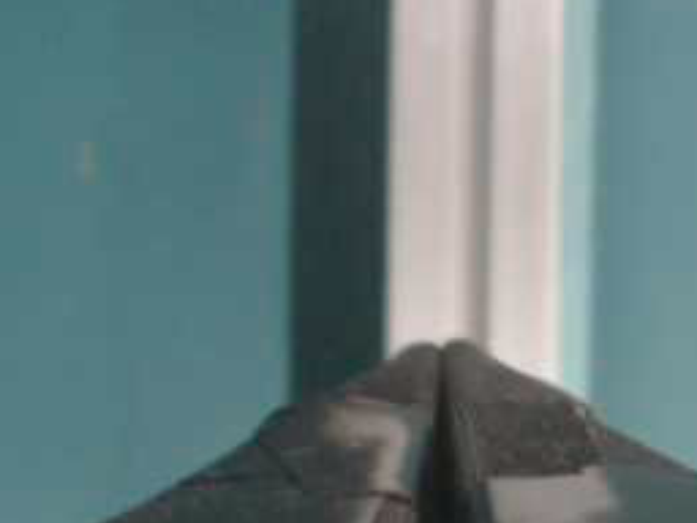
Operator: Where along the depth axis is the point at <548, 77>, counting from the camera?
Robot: The camera is 0.296m from the point at <548, 77>.
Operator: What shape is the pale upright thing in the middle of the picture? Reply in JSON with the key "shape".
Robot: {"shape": "long straight vertical strip"}
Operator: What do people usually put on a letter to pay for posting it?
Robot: A postage stamp
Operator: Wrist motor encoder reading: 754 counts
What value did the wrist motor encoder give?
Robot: The wrist motor encoder read 754 counts.
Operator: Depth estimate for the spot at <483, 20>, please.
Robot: About 0.301m.
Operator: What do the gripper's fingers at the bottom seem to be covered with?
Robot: They seem to be wrapped in dark tape or fabric, with some lighter patches.
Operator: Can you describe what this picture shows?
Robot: It is a blurry close view of two dark gripper fingertips held together in front of blue-green surfaces, with a dark vertical band and a pale vertical strip between them.
